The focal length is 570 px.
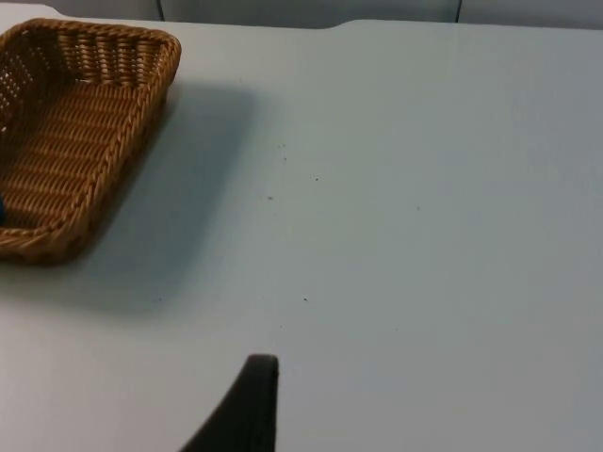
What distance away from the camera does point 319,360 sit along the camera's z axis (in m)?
0.42

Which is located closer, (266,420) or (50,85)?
(266,420)

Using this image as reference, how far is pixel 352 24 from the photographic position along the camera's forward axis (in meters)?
0.74

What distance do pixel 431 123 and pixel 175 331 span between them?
0.34m

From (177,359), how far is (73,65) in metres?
0.39

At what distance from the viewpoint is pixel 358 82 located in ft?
2.14

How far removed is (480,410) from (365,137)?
30.0 centimetres

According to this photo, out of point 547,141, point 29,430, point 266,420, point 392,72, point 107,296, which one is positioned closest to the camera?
point 266,420

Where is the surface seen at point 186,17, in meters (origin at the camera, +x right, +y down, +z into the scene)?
(-0.163, -0.320, 0.823)

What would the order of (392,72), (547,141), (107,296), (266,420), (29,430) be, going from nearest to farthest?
(266,420)
(29,430)
(107,296)
(547,141)
(392,72)

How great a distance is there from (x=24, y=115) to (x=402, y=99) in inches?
15.79

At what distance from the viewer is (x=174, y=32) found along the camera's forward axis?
0.73 m

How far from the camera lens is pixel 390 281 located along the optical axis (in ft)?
1.52

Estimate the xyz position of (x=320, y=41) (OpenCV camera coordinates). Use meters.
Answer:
(0.025, -0.248, 0.713)

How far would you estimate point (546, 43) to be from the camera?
697mm

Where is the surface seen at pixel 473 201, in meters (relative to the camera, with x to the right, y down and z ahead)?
(0.156, -0.037, 0.521)

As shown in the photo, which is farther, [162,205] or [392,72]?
[392,72]

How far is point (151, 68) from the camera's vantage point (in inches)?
24.35

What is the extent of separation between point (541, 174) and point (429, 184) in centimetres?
10.6

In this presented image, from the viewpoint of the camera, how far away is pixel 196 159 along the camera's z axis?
0.57 metres

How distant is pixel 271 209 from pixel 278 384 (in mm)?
174

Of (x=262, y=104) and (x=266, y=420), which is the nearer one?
(x=266, y=420)

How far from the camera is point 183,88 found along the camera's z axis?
652 mm
